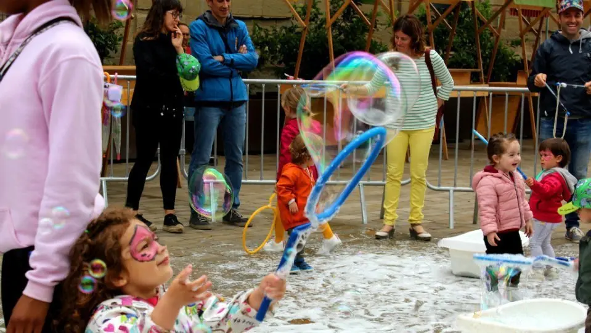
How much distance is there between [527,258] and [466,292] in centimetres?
109

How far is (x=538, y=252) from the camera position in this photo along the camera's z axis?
5961 mm

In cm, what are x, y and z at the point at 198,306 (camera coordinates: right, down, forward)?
(-28, 41, 262)

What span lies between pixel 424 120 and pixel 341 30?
5914mm

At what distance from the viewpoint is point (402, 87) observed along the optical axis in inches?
153

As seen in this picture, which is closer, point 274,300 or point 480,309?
point 274,300

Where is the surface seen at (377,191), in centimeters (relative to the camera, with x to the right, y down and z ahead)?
(89, 27, 970)

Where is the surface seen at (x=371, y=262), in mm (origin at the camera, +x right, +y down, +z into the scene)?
(520, 660, 6148)

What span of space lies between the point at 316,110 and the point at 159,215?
13.0 ft

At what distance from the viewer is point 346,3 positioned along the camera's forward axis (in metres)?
10.3

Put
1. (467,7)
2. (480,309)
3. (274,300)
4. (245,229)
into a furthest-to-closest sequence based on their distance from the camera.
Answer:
1. (467,7)
2. (245,229)
3. (480,309)
4. (274,300)

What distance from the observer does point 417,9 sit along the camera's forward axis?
1378 centimetres

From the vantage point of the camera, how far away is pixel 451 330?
4.57m

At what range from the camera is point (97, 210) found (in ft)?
7.52

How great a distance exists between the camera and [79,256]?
219cm

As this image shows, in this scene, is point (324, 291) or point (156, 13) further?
point (156, 13)

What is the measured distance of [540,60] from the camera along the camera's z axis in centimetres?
727

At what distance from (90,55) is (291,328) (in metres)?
2.59

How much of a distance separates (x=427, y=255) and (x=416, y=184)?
2.42 feet

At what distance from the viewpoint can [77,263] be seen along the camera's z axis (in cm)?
219

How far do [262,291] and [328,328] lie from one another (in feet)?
7.08

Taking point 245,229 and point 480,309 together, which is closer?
point 480,309

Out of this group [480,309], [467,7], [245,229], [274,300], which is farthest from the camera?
[467,7]
